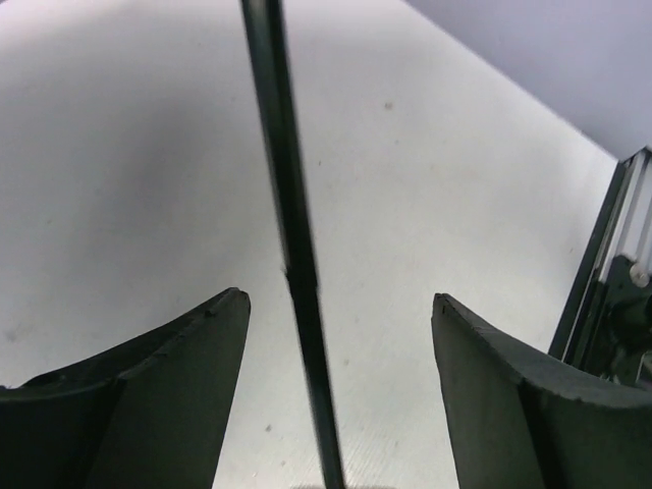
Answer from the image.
If you measured from the camera, would the spot at pixel 230,96 or the spot at pixel 576,65 be closer? Answer: spot at pixel 230,96
From this vantage point, how far off is the spot at pixel 536,409? Give it in centimetres. Answer: 6.2
please estimate depth for the spot at pixel 206,31
Give it in centimetres. Answer: 53.5
Which lies at the greater depth: the spot at pixel 1,239 or the spot at pixel 549,274? Answer: spot at pixel 549,274
Compute the depth of the spot at pixel 218,53 in camera coordinates. Give it in centimetres. Answer: 52.8
